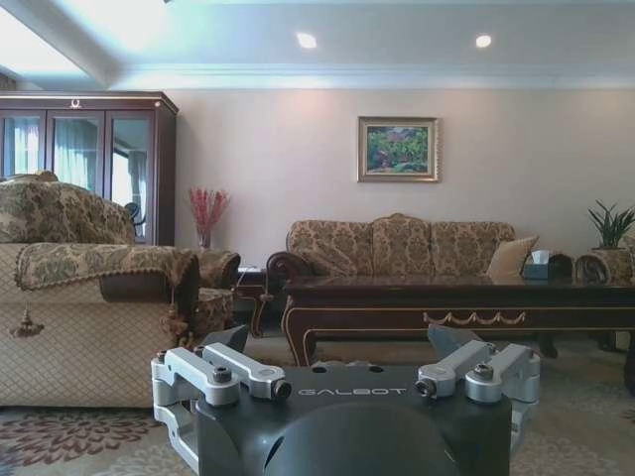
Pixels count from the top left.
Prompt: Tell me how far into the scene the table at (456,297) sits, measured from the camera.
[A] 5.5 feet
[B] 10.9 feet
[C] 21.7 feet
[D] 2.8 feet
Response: [A] 5.5 feet

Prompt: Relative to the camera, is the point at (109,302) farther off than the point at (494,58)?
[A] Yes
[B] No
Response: [B] No

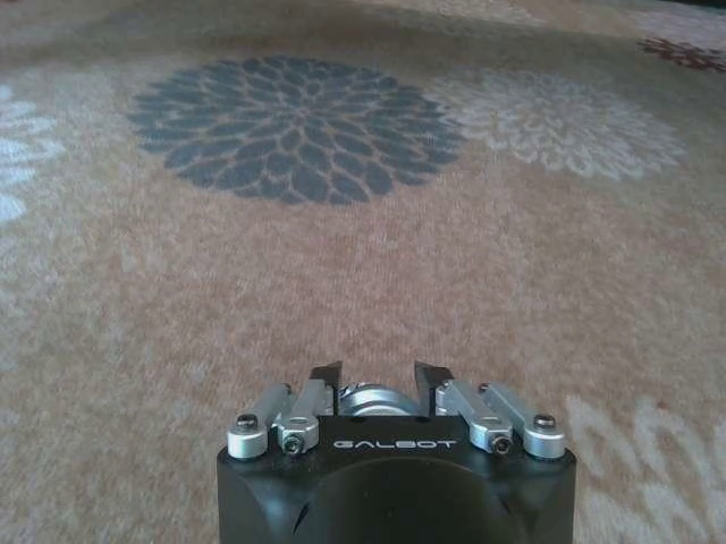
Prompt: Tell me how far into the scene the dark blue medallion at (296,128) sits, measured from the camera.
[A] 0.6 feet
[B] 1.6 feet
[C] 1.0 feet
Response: [B] 1.6 feet

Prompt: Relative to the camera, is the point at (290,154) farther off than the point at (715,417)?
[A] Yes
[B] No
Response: [A] Yes

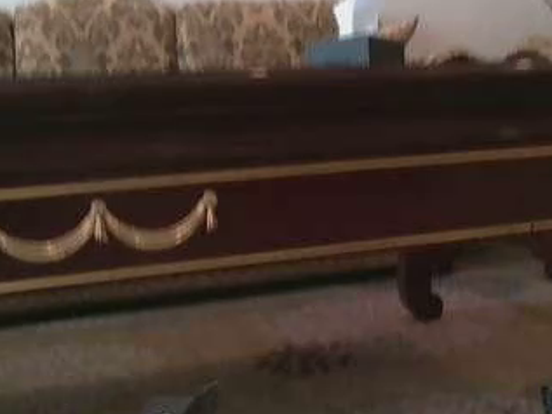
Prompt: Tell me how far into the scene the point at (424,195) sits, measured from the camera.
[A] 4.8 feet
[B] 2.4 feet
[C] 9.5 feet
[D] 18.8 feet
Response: [B] 2.4 feet

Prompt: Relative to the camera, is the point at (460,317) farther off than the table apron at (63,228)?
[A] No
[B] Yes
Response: [B] Yes

